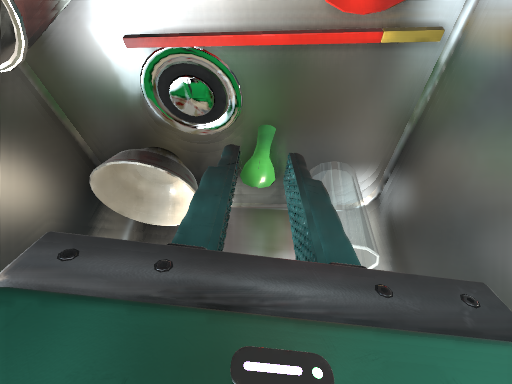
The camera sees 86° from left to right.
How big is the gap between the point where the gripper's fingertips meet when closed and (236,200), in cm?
17.8

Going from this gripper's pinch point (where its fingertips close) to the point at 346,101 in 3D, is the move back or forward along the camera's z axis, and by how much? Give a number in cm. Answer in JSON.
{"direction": "forward", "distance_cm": 3.6}

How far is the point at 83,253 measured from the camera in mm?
71

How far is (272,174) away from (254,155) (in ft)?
0.11

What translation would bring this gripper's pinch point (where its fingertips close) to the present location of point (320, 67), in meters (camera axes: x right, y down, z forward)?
(0.047, -0.078, 0.013)

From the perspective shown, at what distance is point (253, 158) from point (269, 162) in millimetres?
18

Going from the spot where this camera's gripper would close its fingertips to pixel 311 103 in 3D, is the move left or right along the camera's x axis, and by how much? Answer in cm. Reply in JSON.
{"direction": "right", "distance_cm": 4.5}

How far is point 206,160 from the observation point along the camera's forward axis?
0.32 metres

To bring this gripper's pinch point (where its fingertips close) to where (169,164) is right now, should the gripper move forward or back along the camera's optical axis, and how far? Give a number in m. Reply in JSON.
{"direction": "forward", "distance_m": 0.061}

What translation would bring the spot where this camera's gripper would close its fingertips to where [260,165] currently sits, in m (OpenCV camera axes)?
(0.000, -0.009, 0.111)

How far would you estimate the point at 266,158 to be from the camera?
0.30 m

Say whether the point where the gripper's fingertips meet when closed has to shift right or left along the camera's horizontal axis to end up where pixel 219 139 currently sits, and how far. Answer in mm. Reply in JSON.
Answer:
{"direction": "left", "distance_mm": 43}

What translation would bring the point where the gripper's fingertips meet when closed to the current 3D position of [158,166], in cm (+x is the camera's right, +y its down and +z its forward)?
(-9.5, -0.3, 4.9)

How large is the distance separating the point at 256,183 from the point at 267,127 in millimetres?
108

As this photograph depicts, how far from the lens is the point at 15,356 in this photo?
0.05 metres

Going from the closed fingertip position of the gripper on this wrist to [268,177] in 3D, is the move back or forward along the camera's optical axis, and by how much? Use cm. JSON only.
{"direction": "forward", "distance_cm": 11.9}

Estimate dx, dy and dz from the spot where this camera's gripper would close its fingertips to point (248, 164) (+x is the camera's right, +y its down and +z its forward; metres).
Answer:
(-0.013, -0.010, 0.104)

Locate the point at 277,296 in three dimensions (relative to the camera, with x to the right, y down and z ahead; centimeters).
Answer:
(0.5, 2.5, 6.7)

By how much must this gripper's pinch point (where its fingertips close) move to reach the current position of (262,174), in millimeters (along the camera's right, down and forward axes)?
(3, 0, 121)

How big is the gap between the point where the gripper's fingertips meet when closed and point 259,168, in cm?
11.5
